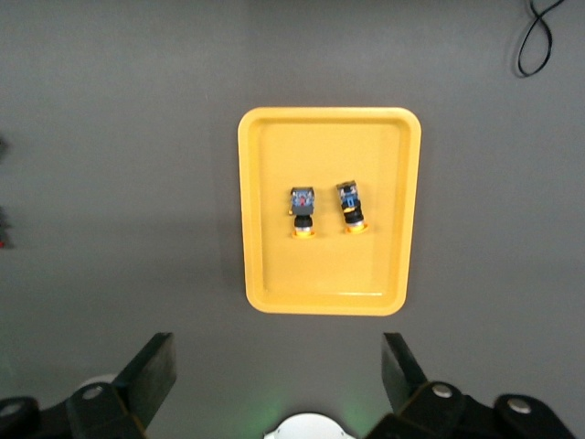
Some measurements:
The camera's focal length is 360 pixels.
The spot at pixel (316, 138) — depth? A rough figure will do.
54 centimeters
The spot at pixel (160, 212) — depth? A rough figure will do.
60 centimeters
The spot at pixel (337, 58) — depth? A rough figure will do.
51 centimeters
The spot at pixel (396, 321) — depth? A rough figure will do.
63 centimeters
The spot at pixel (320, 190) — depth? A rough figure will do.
57 centimeters
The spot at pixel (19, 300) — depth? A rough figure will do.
67 centimeters
